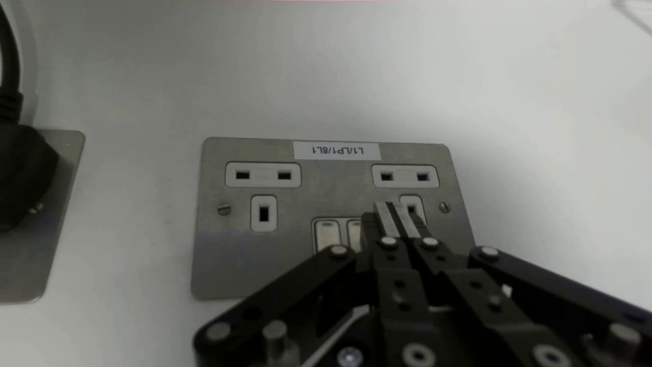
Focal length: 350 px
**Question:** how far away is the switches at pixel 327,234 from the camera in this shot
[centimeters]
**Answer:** 18.0 cm, roughly.

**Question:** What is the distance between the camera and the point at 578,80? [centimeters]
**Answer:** It's roughly 26.8 cm from the lens.

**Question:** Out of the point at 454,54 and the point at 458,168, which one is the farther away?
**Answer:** Looks like the point at 454,54.

